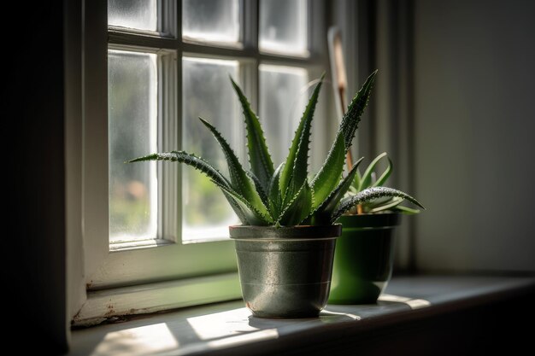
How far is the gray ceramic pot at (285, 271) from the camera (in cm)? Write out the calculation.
Opposite edges: (229, 233), (340, 233)
Actual span ~ 15.7 cm
Apparent span = 340 - 229 = 111 px
Focal length ~ 680 px
Depth = focal length * actual span / apparent span = 680 * 15.7 / 111 = 96.2 cm
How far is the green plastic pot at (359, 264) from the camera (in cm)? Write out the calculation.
Opposite edges: (370, 214), (358, 304)
Actual span ~ 14.8 cm
Apparent span = sqrt((370 - 358)**2 + (304 - 214)**2) = 91 px
Depth = focal length * actual span / apparent span = 680 * 14.8 / 91 = 110.6 cm
